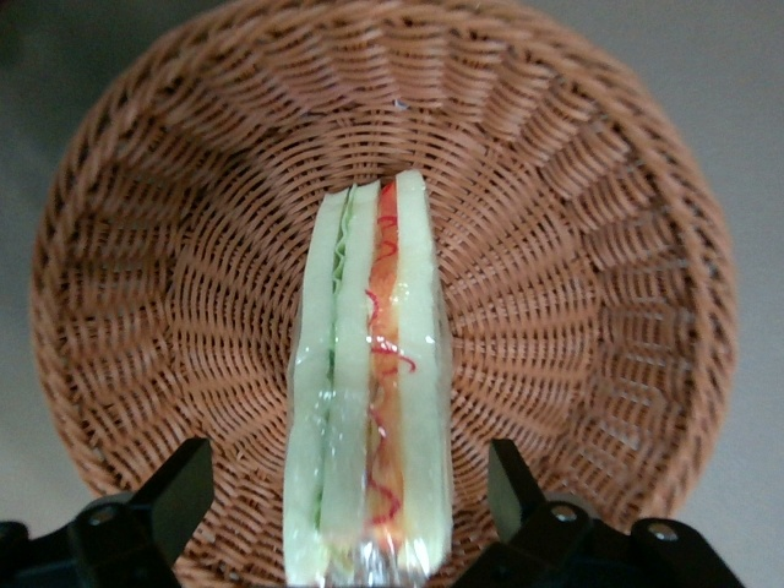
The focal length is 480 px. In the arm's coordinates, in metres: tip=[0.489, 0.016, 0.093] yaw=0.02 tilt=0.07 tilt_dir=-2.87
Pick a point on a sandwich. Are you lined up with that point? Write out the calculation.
Sandwich: at (368, 393)
Spot straight below the gripper: (360, 452)
Error right in the image ≈ 0.004 m
Error up in the image ≈ 0.025 m
Image right, in the arm's axes = (cos(yaw), sin(yaw)) = (cos(0.02), sin(0.02)) = (1.000, 0.020)
Image up, in the arm's axes = (-sin(yaw), cos(yaw)) = (-0.020, 1.000)
Move = error right × image right + error up × image up = 0.004 × (1.000, 0.020) + 0.025 × (-0.020, 1.000) = (0.004, 0.025) m
Target = tip + move = (0.489, 0.016) + (0.004, 0.025) = (0.493, 0.041) m
Length of the move = √(0.004² + 0.025²) = 0.025 m
Lined up (within 0.02 m)? 0.025 ≥ 0.02, so no
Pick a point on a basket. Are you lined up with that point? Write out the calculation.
Basket: at (588, 197)
Spot straight below the gripper: (360, 452)
Error right in the image ≈ 0.092 m
Error up in the image ≈ 0.086 m
Image right, in the arm's axes = (cos(yaw), sin(yaw)) = (cos(0.02), sin(0.02)) = (1.000, 0.020)
Image up, in the arm's axes = (-sin(yaw), cos(yaw)) = (-0.020, 1.000)
Move = error right × image right + error up × image up = 0.092 × (1.000, 0.020) + 0.086 × (-0.020, 1.000) = (0.090, 0.088) m
Target = tip + move = (0.489, 0.016) + (0.090, 0.088) = (0.579, 0.104) m
Length of the move = √(0.090² + 0.088²) = 0.126 m
Lined up (within 0.02 m)? 0.126 ≥ 0.02, so no
